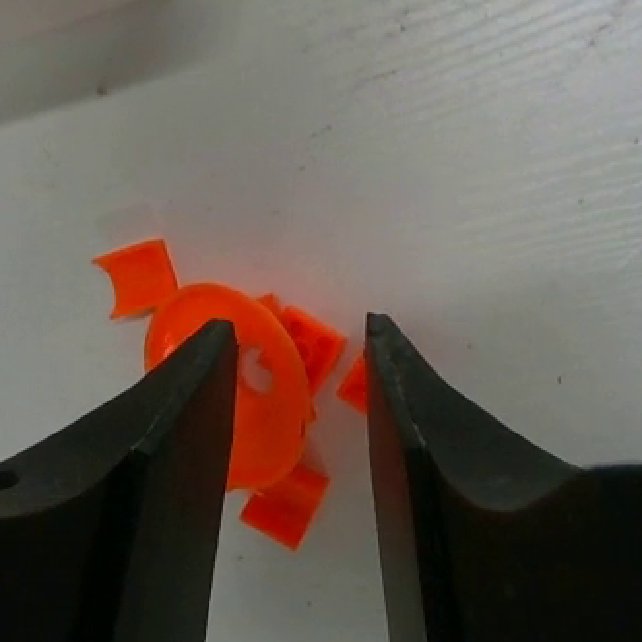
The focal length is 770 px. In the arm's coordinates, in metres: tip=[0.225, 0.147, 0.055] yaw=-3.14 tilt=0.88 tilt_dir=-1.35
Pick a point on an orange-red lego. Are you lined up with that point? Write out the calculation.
Orange-red lego: at (138, 268)
Where the gripper would land, going straight down: (341, 311)
Error right in the picture ≈ -0.051 m
Error up in the picture ≈ 0.010 m
Picture right, in the arm's axes = (cos(yaw), sin(yaw)) = (cos(-3.14), sin(-3.14)) = (-1.000, -0.002)
Picture up, in the arm's axes = (-sin(yaw), cos(yaw)) = (0.002, -1.000)
Move = error right × picture right + error up × picture up = -0.051 × (-1.000, -0.002) + 0.010 × (0.002, -1.000) = (0.051, -0.010) m
Goal = tip + move = (0.225, 0.147) + (0.051, -0.010) = (0.276, 0.137) m
Length of the move = √(0.051² + (-0.010)²) = 0.052 m
Lined up (within 0.02 m)? 0.052 ≥ 0.02, so no
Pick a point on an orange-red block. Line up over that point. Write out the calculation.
Orange-red block: at (280, 511)
Where the gripper would land, going straight down: (341, 311)
Error right in the picture ≈ -0.015 m
Error up in the picture ≈ -0.049 m
Picture right, in the arm's axes = (cos(yaw), sin(yaw)) = (cos(-3.14), sin(-3.14)) = (-1.000, -0.002)
Picture up, in the arm's axes = (-sin(yaw), cos(yaw)) = (0.002, -1.000)
Move = error right × picture right + error up × picture up = -0.015 × (-1.000, -0.002) + (-0.049) × (0.002, -1.000) = (0.015, 0.049) m
Goal = tip + move = (0.225, 0.147) + (0.015, 0.049) = (0.240, 0.196) m
Length of the move = √(0.015² + 0.049²) = 0.051 m
Lined up to begin with (within 0.02 m)? 0.051 ≥ 0.02, so no
